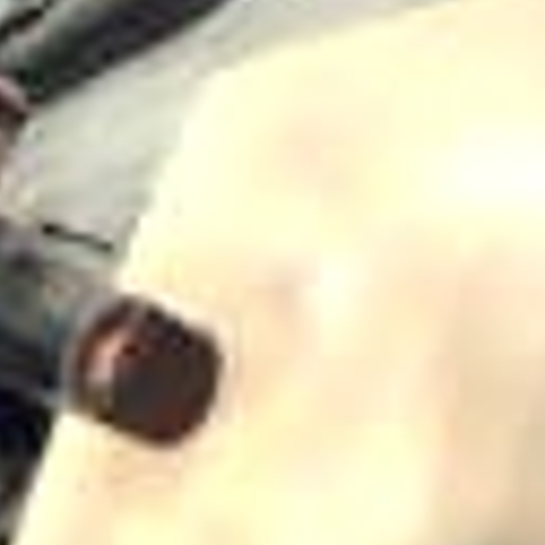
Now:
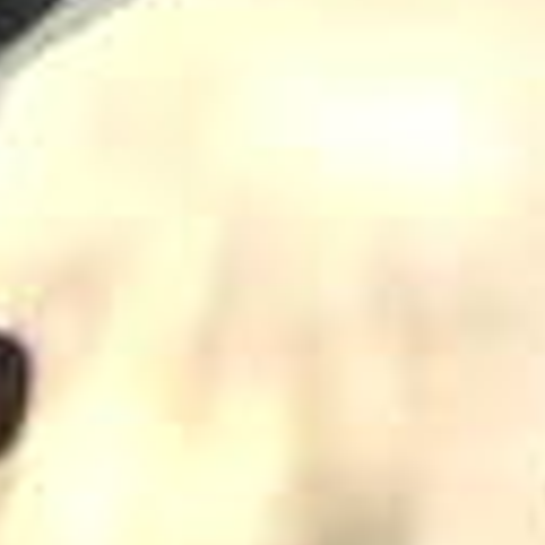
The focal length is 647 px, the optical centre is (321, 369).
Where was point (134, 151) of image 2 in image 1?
[327, 177]
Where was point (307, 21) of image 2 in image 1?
[505, 80]
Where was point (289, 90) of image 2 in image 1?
[486, 144]
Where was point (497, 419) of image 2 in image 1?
out of view
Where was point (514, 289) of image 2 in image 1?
out of view
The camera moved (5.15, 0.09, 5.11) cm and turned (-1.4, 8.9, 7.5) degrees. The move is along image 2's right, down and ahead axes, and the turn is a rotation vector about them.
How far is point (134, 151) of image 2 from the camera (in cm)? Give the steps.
Same point in image 1: (327, 177)
Lens distortion: too large to triangulate
Estimated depth ≈ 53.3 cm
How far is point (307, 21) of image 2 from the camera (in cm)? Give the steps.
Same point in image 1: (505, 80)
Lens distortion: too large to triangulate
Estimated depth ≈ 46.2 cm
